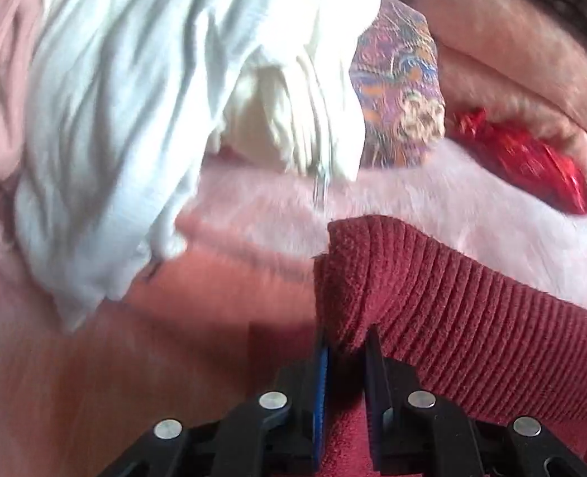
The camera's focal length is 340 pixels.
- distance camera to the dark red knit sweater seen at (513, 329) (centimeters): 11.2
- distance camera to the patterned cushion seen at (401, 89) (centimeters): 32.5
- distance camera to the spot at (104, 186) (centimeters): 21.9
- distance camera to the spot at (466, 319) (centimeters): 11.2
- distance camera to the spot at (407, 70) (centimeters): 33.1
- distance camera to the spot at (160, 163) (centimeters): 22.9
